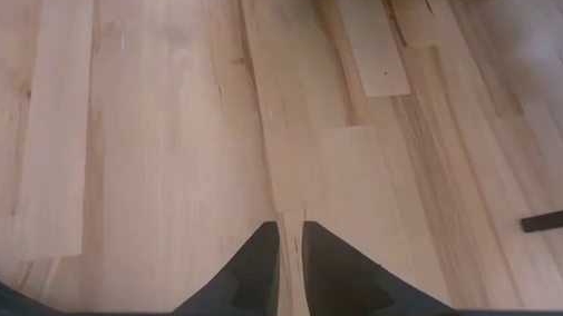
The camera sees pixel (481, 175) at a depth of 297mm.
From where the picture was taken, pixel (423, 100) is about 322mm away.
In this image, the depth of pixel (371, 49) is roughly 340mm.
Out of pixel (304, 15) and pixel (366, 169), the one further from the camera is pixel (304, 15).
